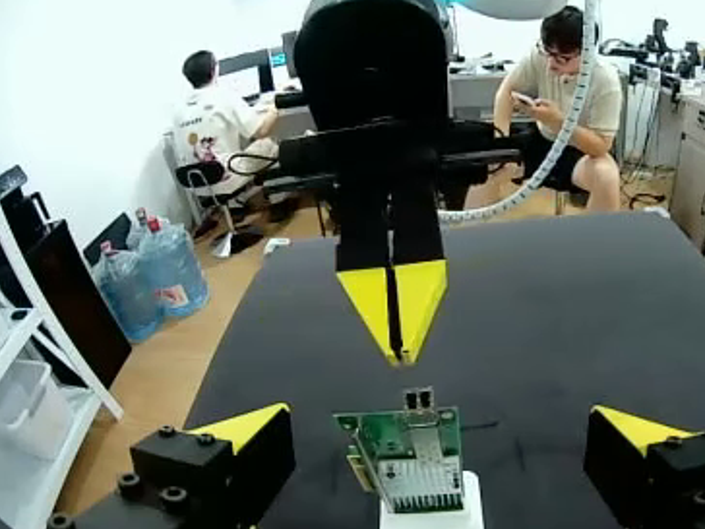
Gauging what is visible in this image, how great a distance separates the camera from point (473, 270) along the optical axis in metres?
0.537

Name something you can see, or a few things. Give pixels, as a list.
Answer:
- network port [419, 402]

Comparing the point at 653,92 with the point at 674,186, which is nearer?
the point at 674,186

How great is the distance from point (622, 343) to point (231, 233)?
2417 mm

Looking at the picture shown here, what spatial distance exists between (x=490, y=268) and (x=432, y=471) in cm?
35.7

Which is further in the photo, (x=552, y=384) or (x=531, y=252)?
(x=531, y=252)

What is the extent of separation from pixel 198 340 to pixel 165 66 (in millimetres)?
1941

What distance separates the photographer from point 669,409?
28.0cm

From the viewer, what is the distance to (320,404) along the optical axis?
0.404m

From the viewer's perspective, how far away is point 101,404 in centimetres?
137.0

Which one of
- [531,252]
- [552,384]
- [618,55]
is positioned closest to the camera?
[552,384]

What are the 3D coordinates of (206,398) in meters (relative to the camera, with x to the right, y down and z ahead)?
(-0.175, 0.152, 0.437)

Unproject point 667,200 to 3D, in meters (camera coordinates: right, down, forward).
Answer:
(1.909, -0.406, 1.938)

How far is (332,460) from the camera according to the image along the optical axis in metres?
0.344

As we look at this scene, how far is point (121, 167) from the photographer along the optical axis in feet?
7.049

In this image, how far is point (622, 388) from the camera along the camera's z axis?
1.049 ft

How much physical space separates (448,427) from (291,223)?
248.7cm

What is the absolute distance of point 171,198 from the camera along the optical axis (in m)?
2.637
